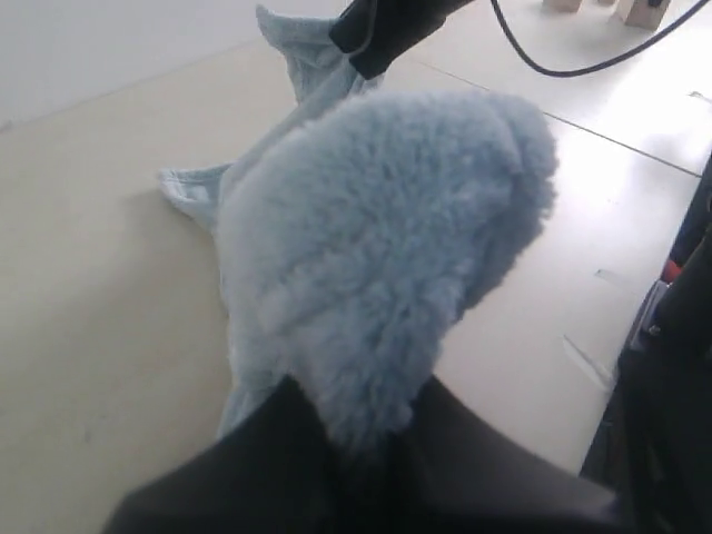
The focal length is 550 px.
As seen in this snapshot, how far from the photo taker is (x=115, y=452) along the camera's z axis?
15.30 inches

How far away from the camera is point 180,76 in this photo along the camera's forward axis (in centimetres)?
79.4

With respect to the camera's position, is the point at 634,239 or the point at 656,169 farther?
the point at 656,169

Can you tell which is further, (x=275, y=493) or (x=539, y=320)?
(x=539, y=320)

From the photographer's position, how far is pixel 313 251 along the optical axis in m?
0.089

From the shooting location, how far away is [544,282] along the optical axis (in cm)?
56.8

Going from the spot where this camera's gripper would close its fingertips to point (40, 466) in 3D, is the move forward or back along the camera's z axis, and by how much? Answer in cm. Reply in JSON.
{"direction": "forward", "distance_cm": 25.4}

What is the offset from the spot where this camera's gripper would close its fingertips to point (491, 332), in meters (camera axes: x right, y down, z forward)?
(0.126, 0.052, 0.390)

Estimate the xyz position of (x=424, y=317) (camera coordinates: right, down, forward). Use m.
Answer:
(0.011, 0.012, 0.086)

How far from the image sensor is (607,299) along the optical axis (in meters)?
0.560

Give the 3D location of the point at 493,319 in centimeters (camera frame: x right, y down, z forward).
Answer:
(13.3, 7.4, 52.2)

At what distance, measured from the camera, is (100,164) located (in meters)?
0.626

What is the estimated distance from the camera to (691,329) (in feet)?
1.597

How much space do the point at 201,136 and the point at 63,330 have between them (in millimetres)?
314

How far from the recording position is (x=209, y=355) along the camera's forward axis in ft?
1.491

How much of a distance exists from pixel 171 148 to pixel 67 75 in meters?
0.155

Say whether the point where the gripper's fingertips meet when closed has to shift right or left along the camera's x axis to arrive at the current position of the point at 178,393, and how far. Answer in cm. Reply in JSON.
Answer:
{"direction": "left", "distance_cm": 13.7}

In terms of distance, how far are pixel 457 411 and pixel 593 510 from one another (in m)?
0.029

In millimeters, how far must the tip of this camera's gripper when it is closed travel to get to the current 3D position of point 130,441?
338

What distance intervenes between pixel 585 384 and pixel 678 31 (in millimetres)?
1050

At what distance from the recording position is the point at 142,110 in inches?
28.23

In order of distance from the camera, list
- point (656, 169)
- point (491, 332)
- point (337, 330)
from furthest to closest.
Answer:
1. point (656, 169)
2. point (491, 332)
3. point (337, 330)

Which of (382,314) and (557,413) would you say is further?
(557,413)

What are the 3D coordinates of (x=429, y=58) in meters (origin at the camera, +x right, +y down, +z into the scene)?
(0.132, -0.319, 0.953)

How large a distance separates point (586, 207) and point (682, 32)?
2.582 feet

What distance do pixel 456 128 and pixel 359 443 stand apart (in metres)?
0.053

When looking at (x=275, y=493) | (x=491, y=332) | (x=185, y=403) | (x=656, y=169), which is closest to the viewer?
(x=275, y=493)
